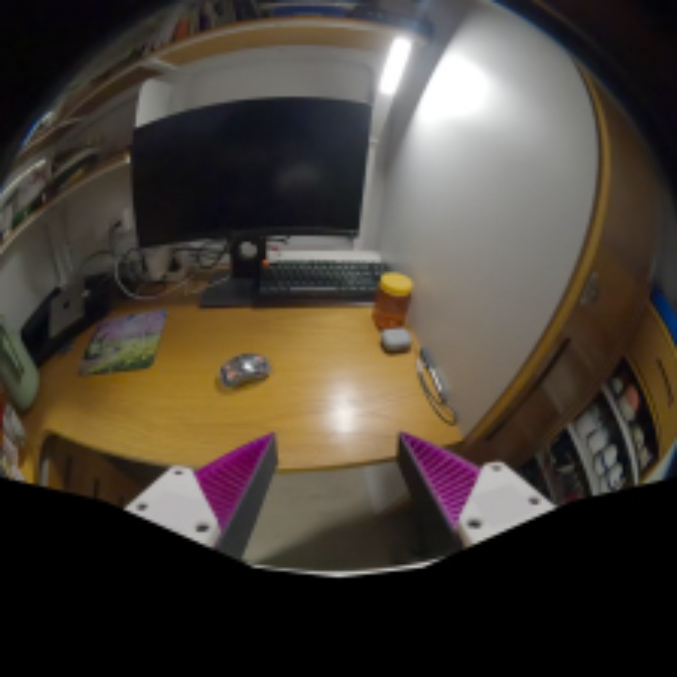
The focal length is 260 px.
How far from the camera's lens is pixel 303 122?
399mm

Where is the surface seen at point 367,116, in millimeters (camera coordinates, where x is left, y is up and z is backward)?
(-59, 464, -404)

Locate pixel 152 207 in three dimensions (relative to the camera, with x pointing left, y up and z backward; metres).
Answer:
(0.435, 0.304, -0.440)

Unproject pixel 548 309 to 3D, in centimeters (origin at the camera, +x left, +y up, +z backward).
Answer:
(-25.8, 3.4, -24.7)

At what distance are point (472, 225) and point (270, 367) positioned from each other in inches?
17.82

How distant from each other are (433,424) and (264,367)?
0.334 metres

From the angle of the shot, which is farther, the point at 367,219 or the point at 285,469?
the point at 367,219

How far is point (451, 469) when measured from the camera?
0.105 m

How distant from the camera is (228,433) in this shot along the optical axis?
0.393 meters

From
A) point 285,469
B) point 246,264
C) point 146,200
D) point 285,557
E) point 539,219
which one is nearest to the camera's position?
point 539,219

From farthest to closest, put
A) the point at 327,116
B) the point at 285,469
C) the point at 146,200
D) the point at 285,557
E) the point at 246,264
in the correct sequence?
1. the point at 285,557
2. the point at 246,264
3. the point at 146,200
4. the point at 327,116
5. the point at 285,469

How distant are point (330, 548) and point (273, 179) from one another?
50.42 inches

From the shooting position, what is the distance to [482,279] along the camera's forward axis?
1.228ft

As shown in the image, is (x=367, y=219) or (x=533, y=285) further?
(x=367, y=219)

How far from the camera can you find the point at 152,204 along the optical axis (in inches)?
17.13

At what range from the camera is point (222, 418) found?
41.1cm

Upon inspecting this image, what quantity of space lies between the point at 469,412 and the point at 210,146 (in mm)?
734

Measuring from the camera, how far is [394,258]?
71.2cm

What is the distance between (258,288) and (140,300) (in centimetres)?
40.1

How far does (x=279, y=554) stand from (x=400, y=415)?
35.59 inches

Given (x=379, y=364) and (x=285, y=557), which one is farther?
(x=285, y=557)

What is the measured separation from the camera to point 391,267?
73.8cm

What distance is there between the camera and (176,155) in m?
0.379
